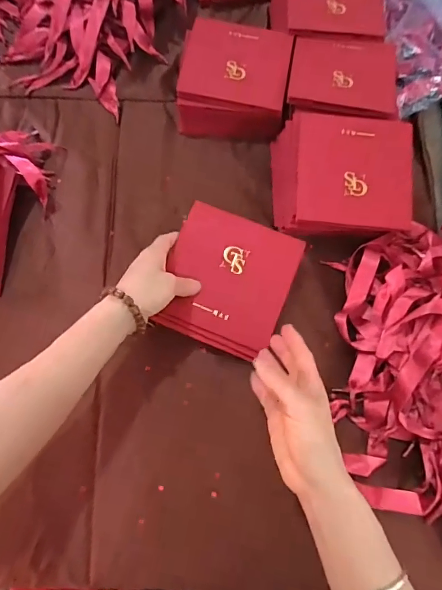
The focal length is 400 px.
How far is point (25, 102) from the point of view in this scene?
0.576 metres

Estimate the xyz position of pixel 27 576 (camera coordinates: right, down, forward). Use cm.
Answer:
(-17.9, 26.0, 37.0)

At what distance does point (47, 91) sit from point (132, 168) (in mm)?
186

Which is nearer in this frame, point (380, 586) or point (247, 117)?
point (380, 586)

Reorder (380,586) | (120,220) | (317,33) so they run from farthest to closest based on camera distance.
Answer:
(317,33) → (120,220) → (380,586)

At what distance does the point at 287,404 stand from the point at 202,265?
193mm

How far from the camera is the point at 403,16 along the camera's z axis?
60.0 centimetres

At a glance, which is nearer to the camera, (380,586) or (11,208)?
(380,586)

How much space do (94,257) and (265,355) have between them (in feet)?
0.783

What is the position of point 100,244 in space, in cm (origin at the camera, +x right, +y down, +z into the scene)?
(-15.0, -6.3, 49.6)

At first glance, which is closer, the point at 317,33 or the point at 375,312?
the point at 375,312

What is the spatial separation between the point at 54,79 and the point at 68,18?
8.4cm

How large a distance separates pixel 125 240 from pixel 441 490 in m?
0.439

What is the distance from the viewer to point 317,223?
1.609ft

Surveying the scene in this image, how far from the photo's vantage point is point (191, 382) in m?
0.436

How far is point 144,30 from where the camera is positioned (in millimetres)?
595

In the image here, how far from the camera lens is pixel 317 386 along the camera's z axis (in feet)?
1.135

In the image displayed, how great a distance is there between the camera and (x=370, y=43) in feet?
1.840

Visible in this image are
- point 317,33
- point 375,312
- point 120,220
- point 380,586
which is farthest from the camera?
point 317,33

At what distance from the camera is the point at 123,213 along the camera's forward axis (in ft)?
1.693

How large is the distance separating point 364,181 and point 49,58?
477mm

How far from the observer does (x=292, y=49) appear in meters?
0.559

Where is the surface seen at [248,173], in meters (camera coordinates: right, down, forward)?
(0.038, -0.166, 0.548)
